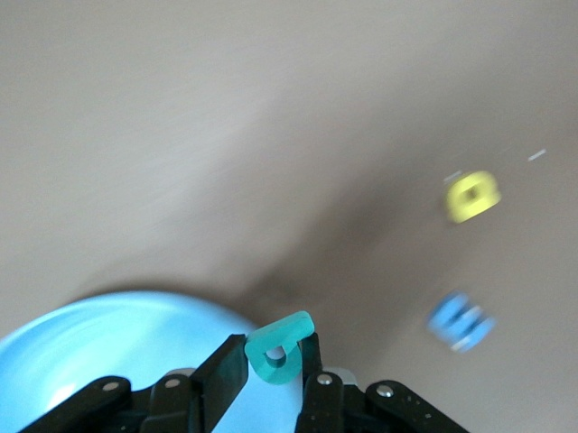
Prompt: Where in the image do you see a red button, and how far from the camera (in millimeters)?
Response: I don't see any red button in this image.

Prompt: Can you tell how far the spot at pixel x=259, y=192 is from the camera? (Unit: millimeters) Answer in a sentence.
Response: Its depth is about 208 millimeters.

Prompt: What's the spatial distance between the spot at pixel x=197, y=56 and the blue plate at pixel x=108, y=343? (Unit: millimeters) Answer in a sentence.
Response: I'd say 171 millimeters.

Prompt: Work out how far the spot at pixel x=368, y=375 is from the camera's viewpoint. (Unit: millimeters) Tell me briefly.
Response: About 231 millimeters.

